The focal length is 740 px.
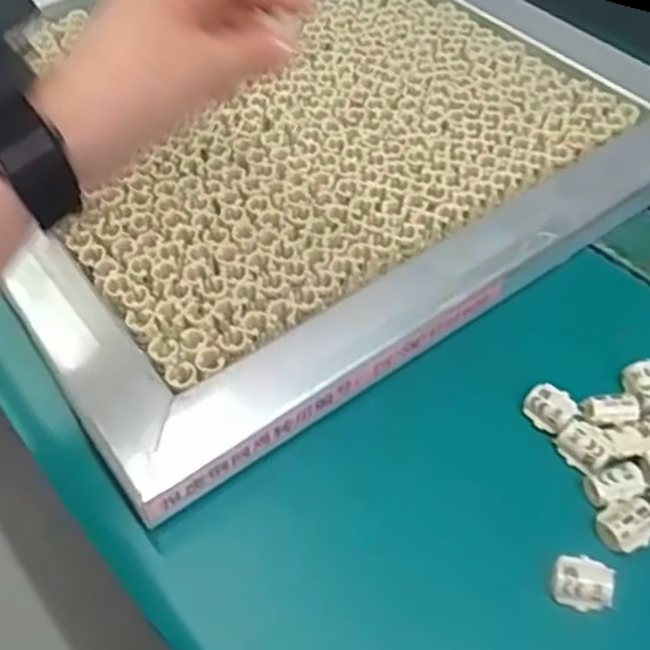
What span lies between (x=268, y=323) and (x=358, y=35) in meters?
0.26

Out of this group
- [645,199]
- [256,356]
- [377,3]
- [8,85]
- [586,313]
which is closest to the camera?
[8,85]

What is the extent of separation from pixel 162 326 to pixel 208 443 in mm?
74

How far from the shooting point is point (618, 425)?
0.34 m

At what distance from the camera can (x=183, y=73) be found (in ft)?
1.01

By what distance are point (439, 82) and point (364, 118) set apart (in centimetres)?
6.2

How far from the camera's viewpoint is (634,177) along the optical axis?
0.43 metres

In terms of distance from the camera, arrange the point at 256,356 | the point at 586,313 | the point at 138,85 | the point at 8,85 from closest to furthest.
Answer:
the point at 8,85 < the point at 138,85 < the point at 256,356 < the point at 586,313

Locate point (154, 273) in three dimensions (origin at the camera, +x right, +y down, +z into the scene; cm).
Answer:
(-9.0, -2.7, 38.6)

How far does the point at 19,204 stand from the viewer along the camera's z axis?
0.28 metres

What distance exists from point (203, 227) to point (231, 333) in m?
0.08

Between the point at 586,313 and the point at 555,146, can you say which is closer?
the point at 586,313

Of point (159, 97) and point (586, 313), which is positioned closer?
point (159, 97)

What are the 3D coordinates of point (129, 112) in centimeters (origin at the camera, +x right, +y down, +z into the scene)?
(-8.1, -8.8, 30.0)

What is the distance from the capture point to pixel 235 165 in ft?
1.44

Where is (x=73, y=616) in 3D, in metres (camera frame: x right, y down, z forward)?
(-0.363, 0.419, 1.052)

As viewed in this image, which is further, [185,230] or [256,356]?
[185,230]

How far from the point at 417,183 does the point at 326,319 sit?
0.12m

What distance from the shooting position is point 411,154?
44.3 centimetres

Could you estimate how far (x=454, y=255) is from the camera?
383mm

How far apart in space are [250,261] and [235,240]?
0.061 ft

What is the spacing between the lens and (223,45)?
31.6 cm

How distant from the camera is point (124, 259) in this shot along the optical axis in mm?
393
